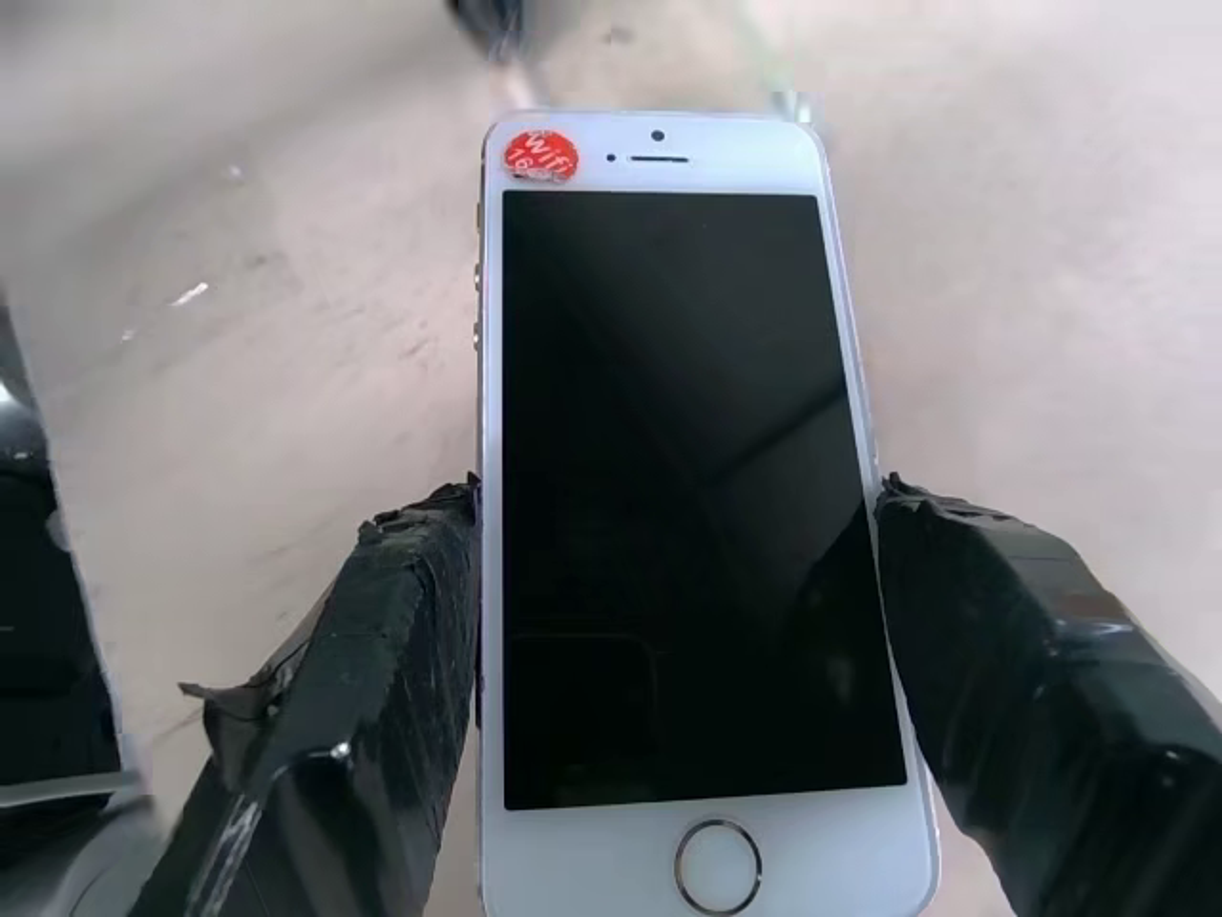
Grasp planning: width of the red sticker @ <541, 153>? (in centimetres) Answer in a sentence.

From the image, the width of the red sticker @ <541, 153> is estimated at 1.1 cm.

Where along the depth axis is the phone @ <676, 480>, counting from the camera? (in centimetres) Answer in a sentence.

The range from the camera to the phone @ <676, 480> is 9.8 cm.

